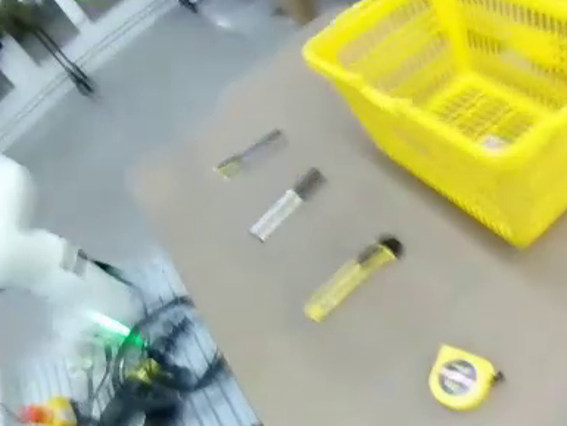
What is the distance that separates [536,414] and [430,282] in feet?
0.697

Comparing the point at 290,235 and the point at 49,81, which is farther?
the point at 49,81

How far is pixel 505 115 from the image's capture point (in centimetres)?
68.5

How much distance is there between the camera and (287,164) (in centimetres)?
93.2

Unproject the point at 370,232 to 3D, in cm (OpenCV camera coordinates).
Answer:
(11.8, 2.5, 72.7)

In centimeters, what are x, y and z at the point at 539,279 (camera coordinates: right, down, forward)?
(28.1, 6.7, 54.2)

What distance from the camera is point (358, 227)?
745 mm

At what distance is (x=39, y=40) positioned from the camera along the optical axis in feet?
11.969

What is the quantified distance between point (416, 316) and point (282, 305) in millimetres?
209

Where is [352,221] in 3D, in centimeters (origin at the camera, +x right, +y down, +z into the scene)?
(9.8, 1.1, 76.0)

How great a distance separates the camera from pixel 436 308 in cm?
59.5

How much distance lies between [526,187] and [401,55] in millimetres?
312

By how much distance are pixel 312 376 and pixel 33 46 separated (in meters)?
3.862

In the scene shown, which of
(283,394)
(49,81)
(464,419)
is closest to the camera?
(464,419)

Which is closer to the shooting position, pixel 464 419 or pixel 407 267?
pixel 464 419

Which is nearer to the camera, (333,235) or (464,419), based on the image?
(464,419)

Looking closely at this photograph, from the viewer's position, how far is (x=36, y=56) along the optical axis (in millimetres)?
3699

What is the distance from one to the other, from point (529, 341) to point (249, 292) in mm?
422

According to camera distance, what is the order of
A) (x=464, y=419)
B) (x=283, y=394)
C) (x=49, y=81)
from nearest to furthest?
(x=464, y=419) → (x=283, y=394) → (x=49, y=81)

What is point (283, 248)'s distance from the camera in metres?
0.812

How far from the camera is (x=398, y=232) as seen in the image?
27.58 inches

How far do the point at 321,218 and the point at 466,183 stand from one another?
0.986 ft

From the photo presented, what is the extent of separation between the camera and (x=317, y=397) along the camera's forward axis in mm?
618
